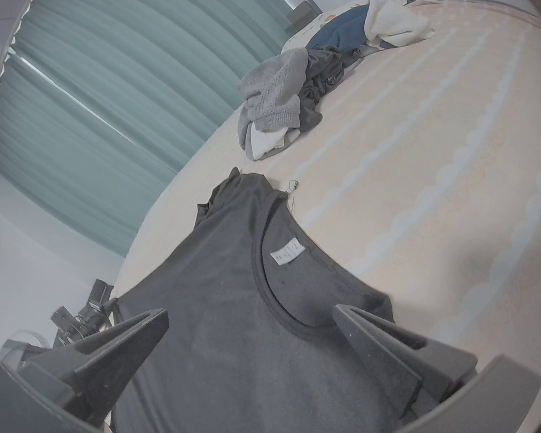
### Depth reading at the spot at pixel (179, 96)?
The camera sees the spot at pixel (179, 96) at a depth of 113.3 centimetres.

### Depth reading at the spot at pixel (179, 88)?
The camera sees the spot at pixel (179, 88) at a depth of 109.5 centimetres.

### Depth reading at the spot at pixel (357, 301)?
The camera sees the spot at pixel (357, 301) at a depth of 12.1 centimetres.

